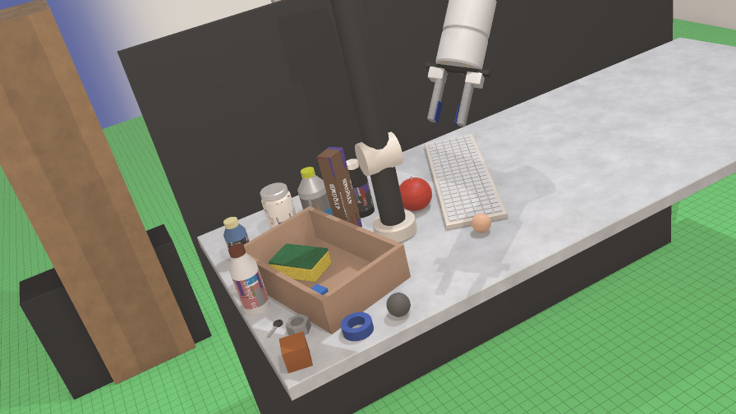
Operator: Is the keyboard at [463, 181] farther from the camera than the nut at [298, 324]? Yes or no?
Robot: yes
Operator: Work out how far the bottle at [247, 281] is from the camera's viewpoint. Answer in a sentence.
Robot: The depth of the bottle at [247, 281] is 4.1 feet.
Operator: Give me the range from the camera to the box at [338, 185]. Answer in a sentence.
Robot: From the lens, the box at [338, 185] is about 4.6 feet away.
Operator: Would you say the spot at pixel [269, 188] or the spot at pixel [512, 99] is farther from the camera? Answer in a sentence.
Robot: Of the spot at pixel [269, 188] and the spot at pixel [512, 99], the one sitting further away is the spot at pixel [512, 99].
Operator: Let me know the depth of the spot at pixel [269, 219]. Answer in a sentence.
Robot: Along the camera's viewing axis, the spot at pixel [269, 219] is 4.9 feet out.
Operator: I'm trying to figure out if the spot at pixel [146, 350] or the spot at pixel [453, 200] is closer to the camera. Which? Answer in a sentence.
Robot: Of the spot at pixel [146, 350] and the spot at pixel [453, 200], the shallower in depth is the spot at pixel [453, 200].
